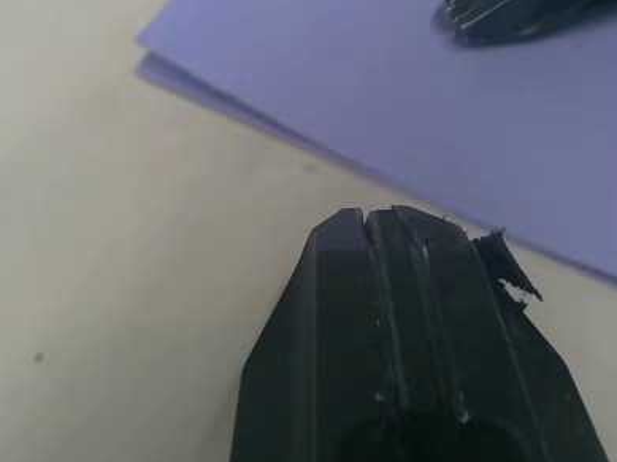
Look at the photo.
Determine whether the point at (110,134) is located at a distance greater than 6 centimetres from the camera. yes
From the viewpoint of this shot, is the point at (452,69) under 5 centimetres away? no
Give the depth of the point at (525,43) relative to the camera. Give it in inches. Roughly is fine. about 4 inches
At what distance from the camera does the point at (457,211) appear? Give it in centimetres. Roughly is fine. about 10 centimetres
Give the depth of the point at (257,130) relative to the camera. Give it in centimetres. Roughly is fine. about 11 centimetres
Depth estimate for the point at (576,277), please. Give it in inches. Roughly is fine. about 4 inches
